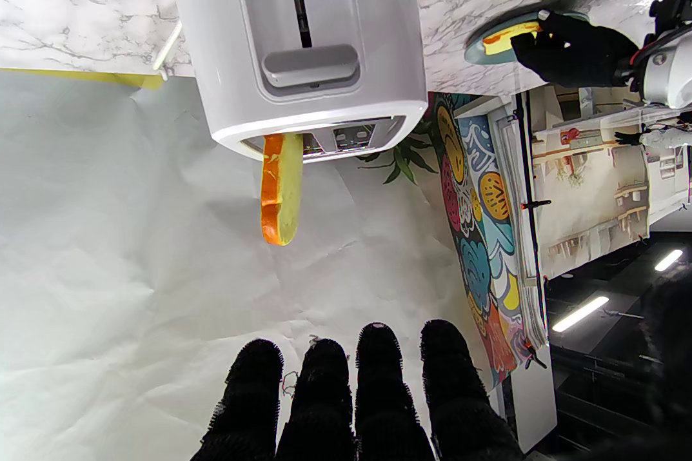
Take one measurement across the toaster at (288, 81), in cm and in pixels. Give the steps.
Physical size ≈ 12.4 cm
Endpoints: (197, 81), (425, 81)
Size in the image = 425 - 197 = 228 px
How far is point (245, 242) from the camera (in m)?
0.85
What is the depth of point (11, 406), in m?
0.56
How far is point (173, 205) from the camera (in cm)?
78.5
